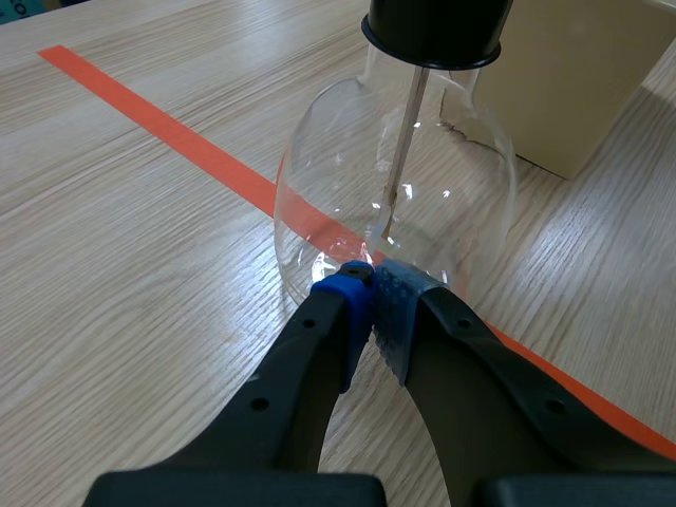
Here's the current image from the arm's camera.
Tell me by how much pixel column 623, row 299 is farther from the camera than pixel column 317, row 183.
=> Around 6.8 cm
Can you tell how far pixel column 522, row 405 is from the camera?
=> Around 6.7 cm
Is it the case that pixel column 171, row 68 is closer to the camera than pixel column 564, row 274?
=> No
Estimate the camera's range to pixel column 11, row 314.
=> Around 18.0 cm
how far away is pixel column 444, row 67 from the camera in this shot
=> Around 10.9 cm
